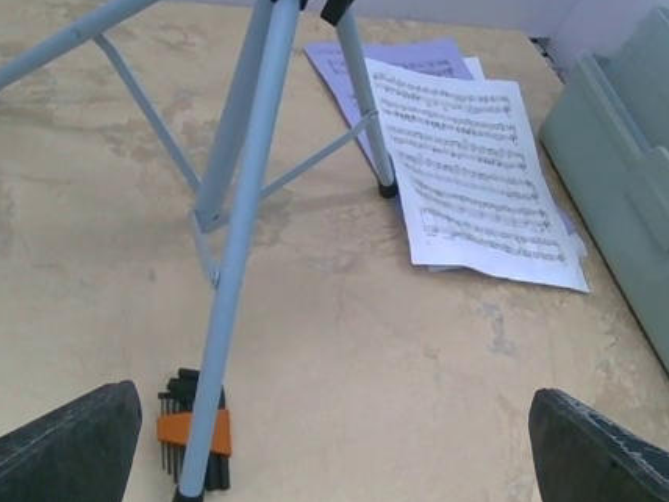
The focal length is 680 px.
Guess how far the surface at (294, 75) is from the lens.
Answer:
Maybe 71.5 centimeters.
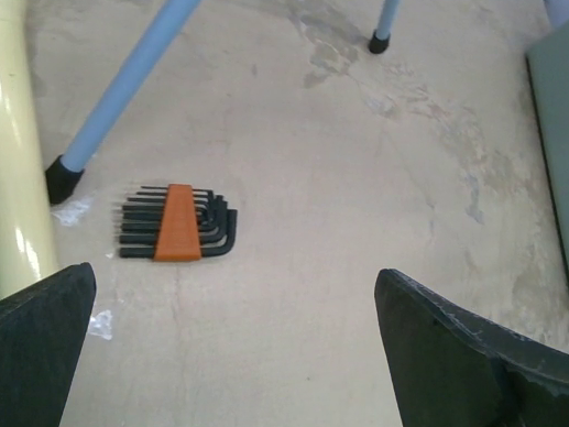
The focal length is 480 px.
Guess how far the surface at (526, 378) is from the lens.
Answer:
Maybe 6.9 centimeters.
